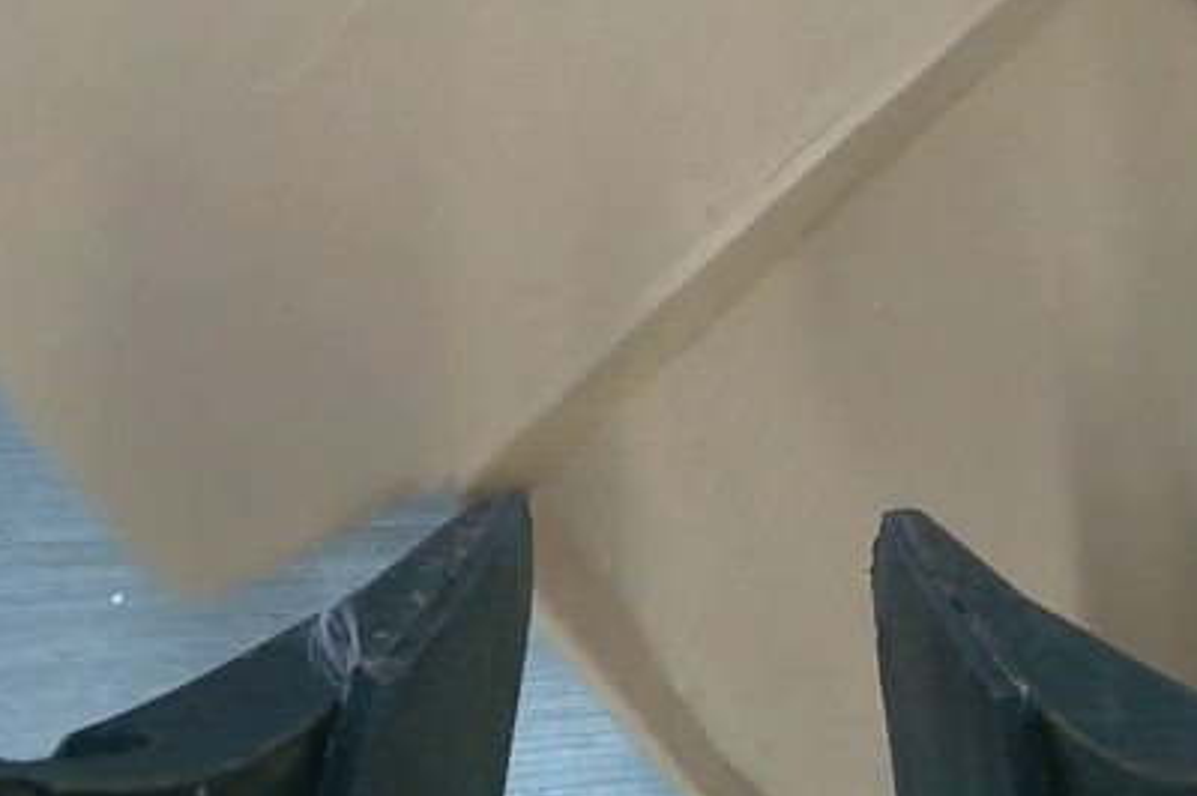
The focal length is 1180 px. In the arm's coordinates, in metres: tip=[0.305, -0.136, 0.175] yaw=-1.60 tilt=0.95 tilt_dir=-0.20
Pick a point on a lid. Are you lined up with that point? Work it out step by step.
Lid: at (531, 16)
Going straight down, the gripper lands at: (560, 475)
Gap right in the image ≈ -0.014 m
Gap up in the image ≈ 0.097 m
Image right, in the arm's axes = (cos(yaw), sin(yaw)) = (cos(-1.60), sin(-1.60)) = (-0.029, -1.000)
Image up, in the arm's axes = (-sin(yaw), cos(yaw)) = (1.000, -0.029)
Move = gap right × image right + gap up × image up = -0.014 × (-0.029, -1.000) + 0.097 × (1.000, -0.029) = (0.097, 0.011) m
New position = tip + move = (0.305, -0.136) + (0.097, 0.011) = (0.402, -0.125) m
Length of the move = √(0.097² + 0.011²) = 0.098 m
Lined up (within 0.02 m)? 0.098 ≥ 0.02, so no
